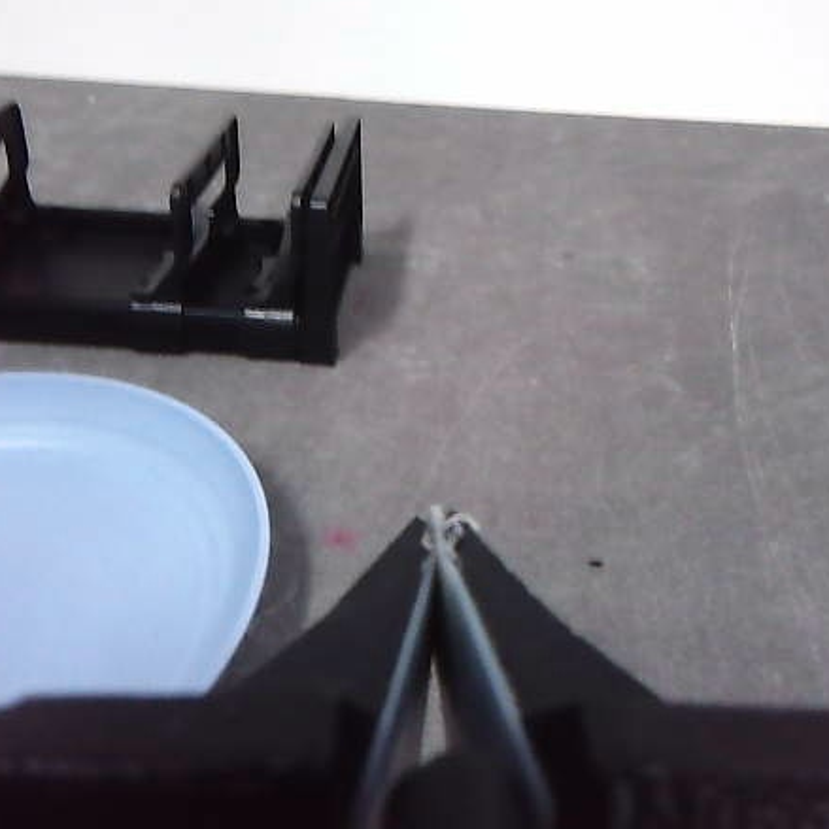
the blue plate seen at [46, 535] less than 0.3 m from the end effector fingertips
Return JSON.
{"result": true}
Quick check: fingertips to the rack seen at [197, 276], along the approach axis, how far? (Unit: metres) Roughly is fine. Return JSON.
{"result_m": 0.29}
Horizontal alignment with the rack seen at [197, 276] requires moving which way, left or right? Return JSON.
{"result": "left"}
